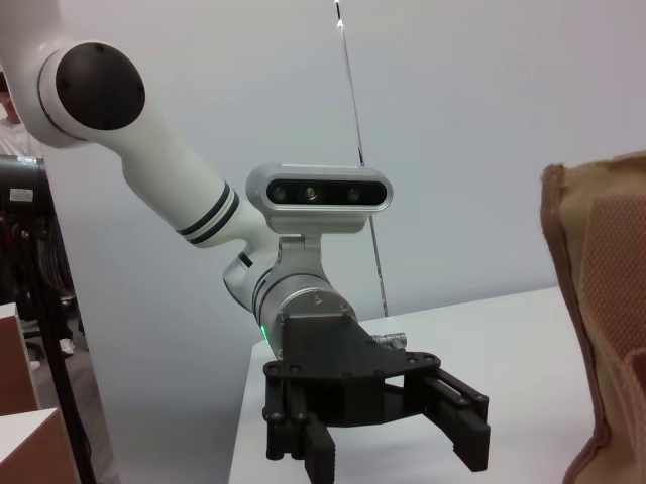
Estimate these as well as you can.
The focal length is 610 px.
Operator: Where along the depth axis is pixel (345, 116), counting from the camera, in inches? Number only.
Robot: 32.2
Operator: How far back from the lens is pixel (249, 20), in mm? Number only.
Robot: 792
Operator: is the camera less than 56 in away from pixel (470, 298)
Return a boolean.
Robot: true
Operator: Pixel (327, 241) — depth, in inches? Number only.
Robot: 33.4
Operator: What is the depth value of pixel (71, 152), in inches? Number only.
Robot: 31.6
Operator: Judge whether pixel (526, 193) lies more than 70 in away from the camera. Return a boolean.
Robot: false
